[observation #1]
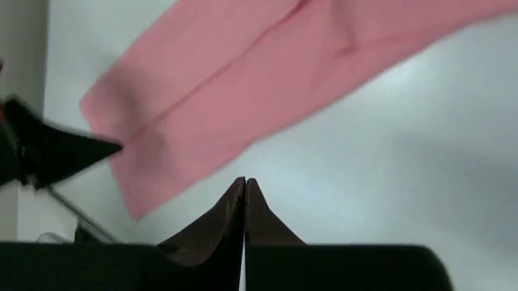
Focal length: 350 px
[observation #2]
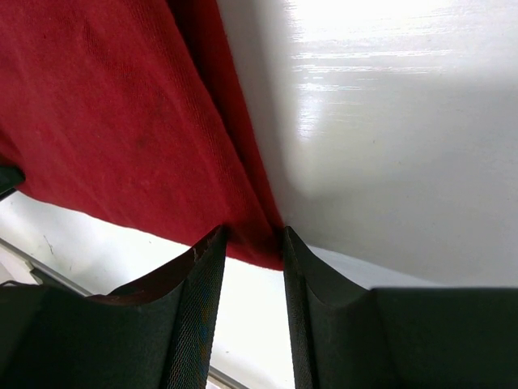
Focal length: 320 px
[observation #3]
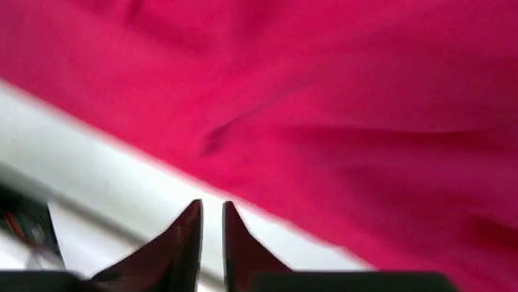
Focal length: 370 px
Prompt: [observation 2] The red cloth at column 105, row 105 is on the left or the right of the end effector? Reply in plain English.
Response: Measured against the claw, the red cloth at column 105, row 105 lies left.

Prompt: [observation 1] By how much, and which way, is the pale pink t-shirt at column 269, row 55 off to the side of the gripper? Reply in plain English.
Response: Centering the tool tip on the pale pink t-shirt at column 269, row 55 calls for a sideways translation of 1.5 centimetres to the right.

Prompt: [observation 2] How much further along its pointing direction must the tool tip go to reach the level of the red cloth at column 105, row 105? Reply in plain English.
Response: Ignoring sideways offset, the red cloth at column 105, row 105 is ahead of the fingertips along the tool axis by 5.3 centimetres.

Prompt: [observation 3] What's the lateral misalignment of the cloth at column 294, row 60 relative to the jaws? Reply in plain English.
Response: With respect to the gripper tips, the lateral displacement of the cloth at column 294, row 60 is 4.0 centimetres to the right.

